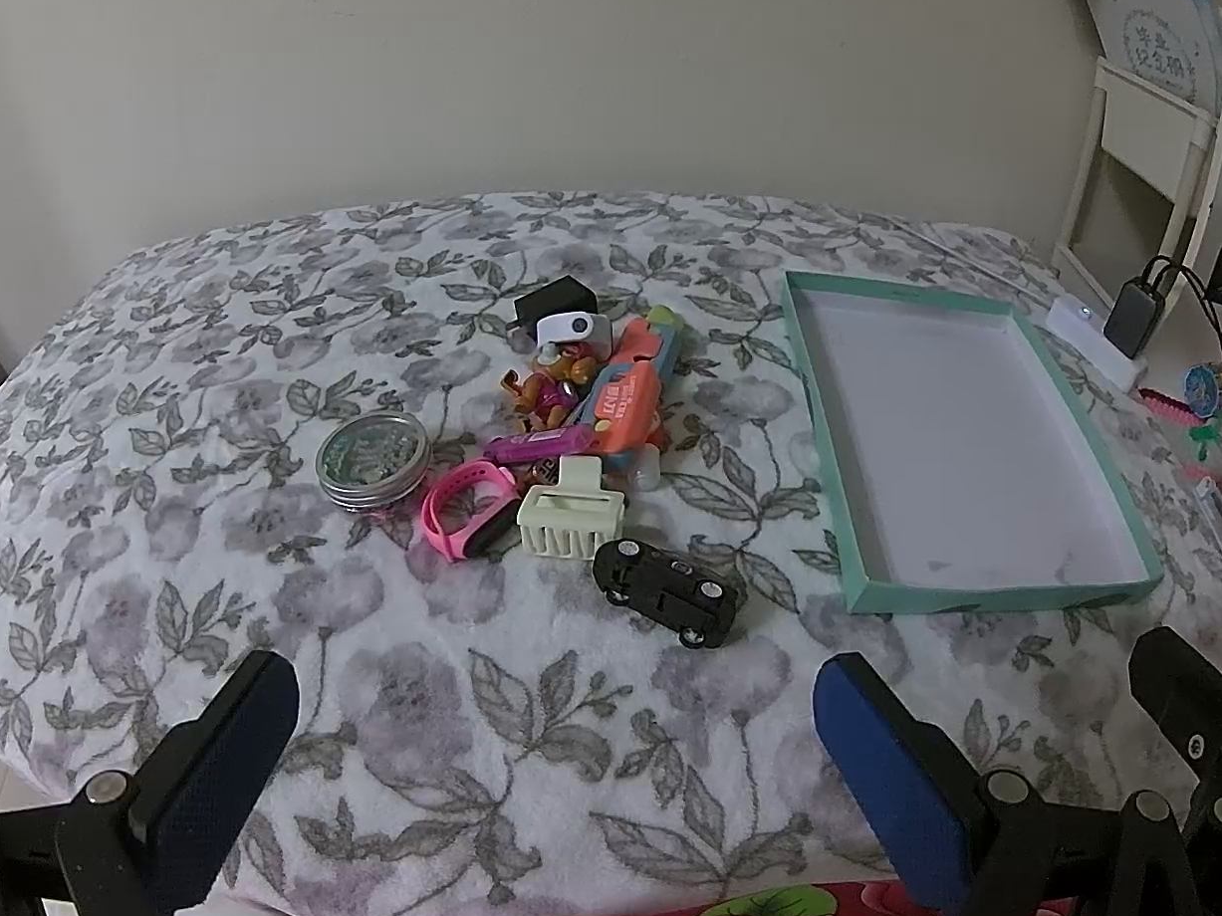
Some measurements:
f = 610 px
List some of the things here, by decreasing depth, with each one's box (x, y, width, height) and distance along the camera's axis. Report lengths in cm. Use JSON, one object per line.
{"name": "brown toy figurine", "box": [536, 344, 65, 45], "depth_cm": 38.8}
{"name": "brown toy figurine", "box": [502, 370, 79, 61], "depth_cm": 37.9}
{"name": "white green tray", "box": [783, 272, 378, 341], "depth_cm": 33.6}
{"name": "purple plastic object", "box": [483, 424, 112, 41], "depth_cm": 31.8}
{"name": "pink wristband", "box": [420, 459, 101, 103], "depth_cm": 31.8}
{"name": "black toy car", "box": [593, 539, 148, 109], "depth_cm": 28.1}

